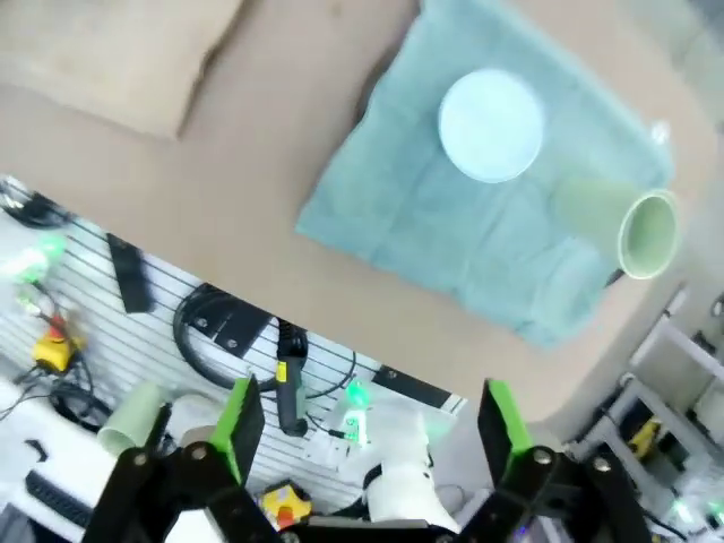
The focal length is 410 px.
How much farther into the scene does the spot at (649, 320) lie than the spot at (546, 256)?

109.8 cm

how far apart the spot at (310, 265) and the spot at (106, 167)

28.8 cm

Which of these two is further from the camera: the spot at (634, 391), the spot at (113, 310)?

the spot at (634, 391)

